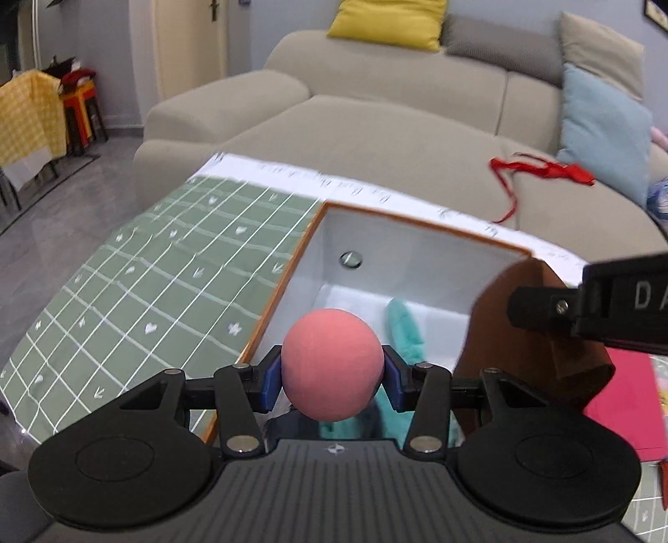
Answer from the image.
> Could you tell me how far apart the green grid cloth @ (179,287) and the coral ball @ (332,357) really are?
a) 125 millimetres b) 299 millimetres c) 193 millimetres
b)
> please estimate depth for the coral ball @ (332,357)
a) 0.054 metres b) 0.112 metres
b)
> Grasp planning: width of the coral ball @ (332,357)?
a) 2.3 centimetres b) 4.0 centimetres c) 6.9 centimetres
b)
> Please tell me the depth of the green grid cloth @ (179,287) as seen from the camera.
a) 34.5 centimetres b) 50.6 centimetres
a)
